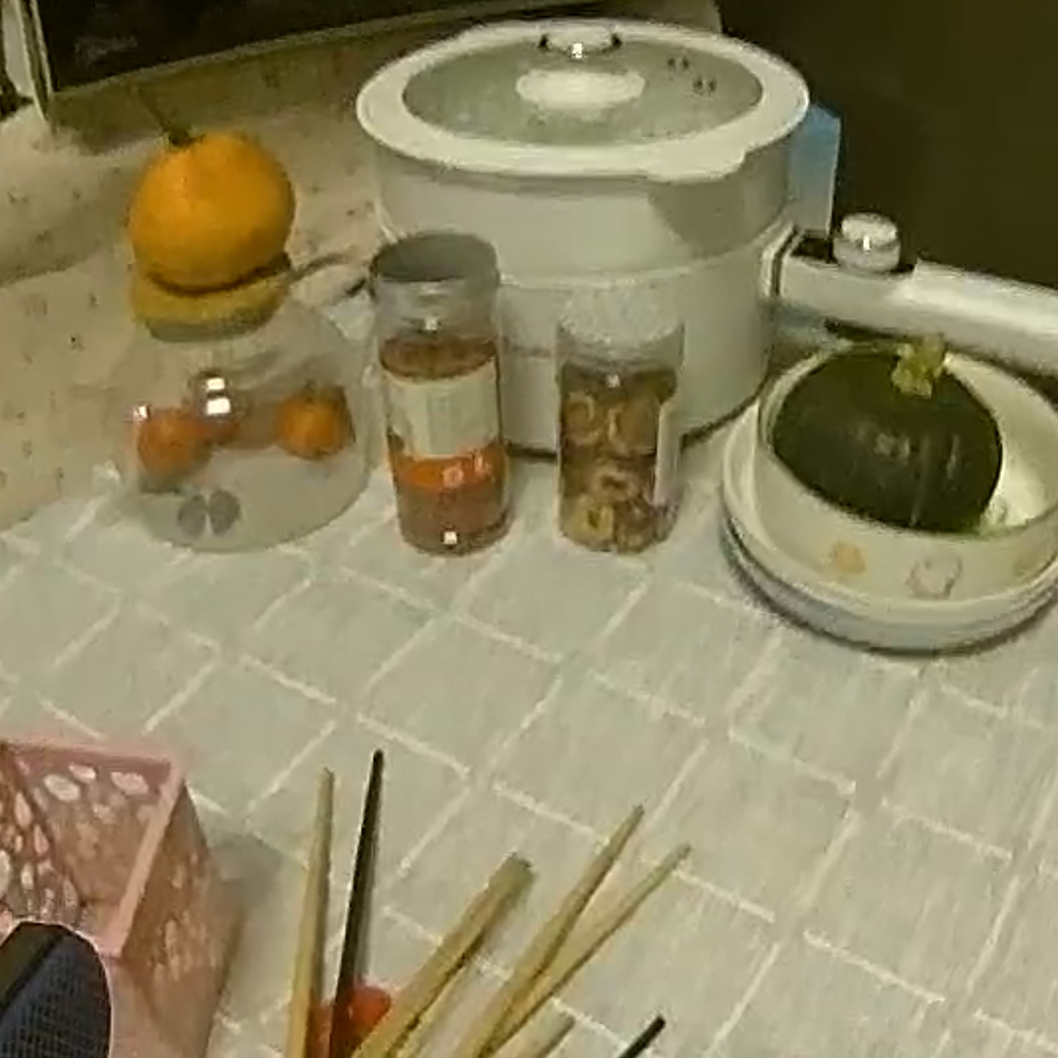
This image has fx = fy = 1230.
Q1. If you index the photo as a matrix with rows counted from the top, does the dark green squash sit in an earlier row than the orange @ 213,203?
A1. no

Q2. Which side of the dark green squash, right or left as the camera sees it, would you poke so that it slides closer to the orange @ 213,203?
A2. right

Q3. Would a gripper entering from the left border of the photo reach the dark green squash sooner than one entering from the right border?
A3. no

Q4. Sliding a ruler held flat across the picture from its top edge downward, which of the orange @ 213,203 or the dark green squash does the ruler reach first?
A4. the orange

